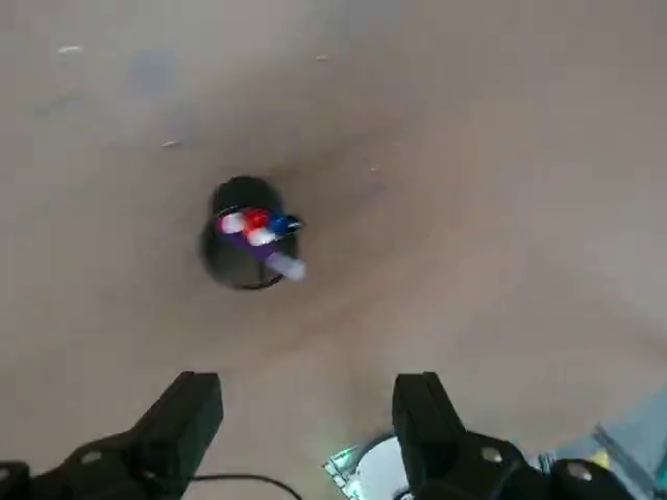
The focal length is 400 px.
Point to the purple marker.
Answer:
[266,249]

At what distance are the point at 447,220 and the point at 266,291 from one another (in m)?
0.25

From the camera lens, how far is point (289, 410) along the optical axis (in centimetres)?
60.0

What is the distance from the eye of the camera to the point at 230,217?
32.2 cm

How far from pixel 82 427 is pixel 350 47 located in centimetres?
57.1

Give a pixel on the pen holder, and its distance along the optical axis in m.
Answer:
[242,266], 0.374 m

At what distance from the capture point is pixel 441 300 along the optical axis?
1.890 feet

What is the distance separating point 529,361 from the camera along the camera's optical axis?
686 mm

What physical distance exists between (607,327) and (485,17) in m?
0.56

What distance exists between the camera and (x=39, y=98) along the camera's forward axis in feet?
1.17

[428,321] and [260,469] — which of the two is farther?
[260,469]

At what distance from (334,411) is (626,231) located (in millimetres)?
524

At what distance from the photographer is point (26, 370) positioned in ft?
1.54

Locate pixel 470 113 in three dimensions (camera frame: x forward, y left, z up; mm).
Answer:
(460, -153, 162)

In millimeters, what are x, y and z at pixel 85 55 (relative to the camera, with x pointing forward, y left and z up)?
(352, 221, 175)

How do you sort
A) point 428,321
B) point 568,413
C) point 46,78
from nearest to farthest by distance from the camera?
point 46,78 < point 428,321 < point 568,413

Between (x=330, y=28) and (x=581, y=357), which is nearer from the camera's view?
(x=330, y=28)

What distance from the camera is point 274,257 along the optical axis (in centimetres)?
37.9

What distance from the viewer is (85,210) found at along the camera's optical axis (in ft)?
1.34
